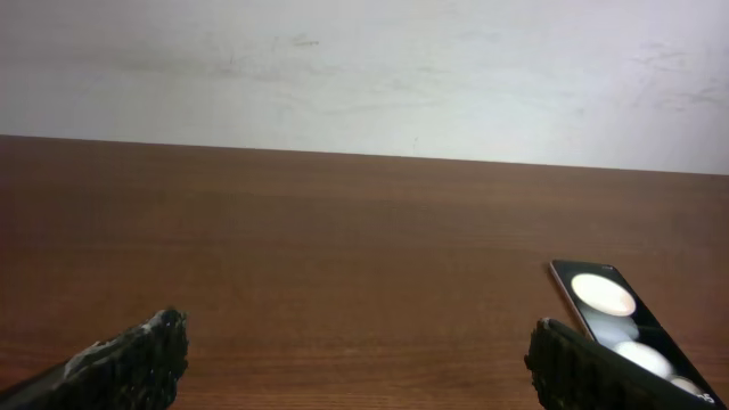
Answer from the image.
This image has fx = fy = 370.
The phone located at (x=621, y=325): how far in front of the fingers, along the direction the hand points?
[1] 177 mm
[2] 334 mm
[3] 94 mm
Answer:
1
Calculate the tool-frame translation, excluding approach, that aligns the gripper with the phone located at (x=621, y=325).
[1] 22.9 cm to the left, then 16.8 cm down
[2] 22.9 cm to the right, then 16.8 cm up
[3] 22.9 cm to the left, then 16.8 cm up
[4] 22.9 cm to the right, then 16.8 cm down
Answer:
4
